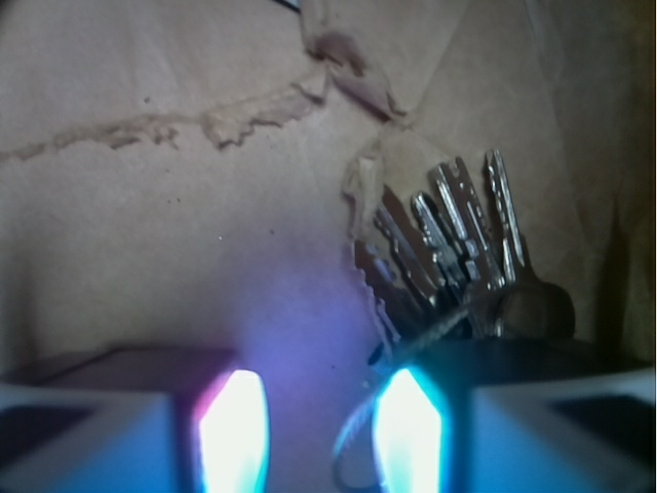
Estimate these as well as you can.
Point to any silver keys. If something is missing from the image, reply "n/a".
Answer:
(452, 257)
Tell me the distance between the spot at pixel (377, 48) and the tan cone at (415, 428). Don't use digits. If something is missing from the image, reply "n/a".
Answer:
n/a
